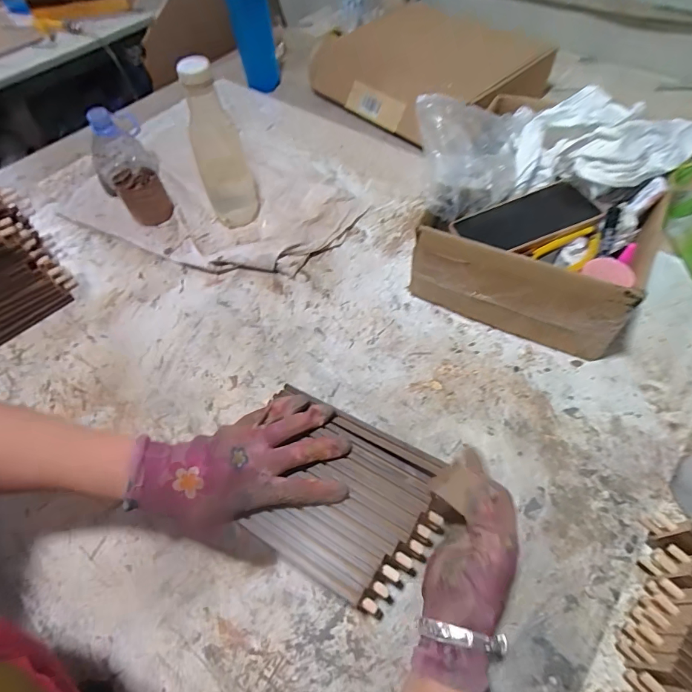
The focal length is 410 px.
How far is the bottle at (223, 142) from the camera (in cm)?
61.0
